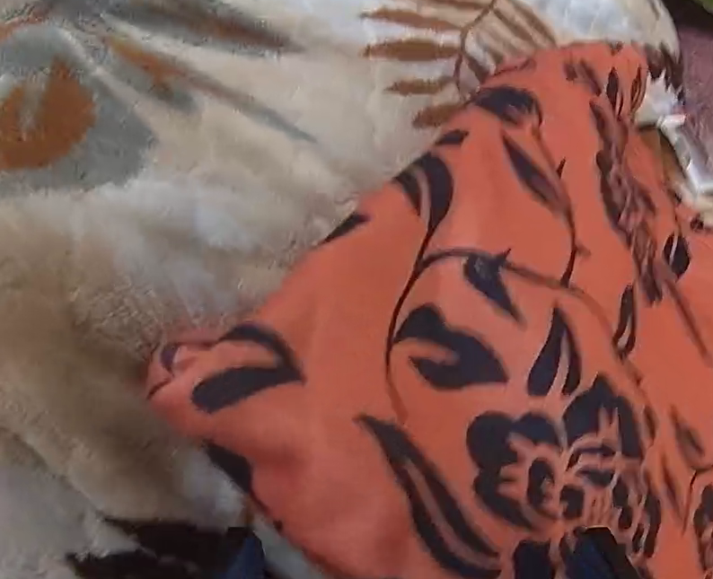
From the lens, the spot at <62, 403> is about 10.1 centimetres away.
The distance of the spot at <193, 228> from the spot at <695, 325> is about 19.7 centimetres.
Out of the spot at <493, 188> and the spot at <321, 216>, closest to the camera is the spot at <493, 188>.
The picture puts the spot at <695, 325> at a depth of 20.2 centimetres.
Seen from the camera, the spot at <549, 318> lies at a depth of 13.0 centimetres.
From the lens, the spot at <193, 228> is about 13.7 centimetres away.
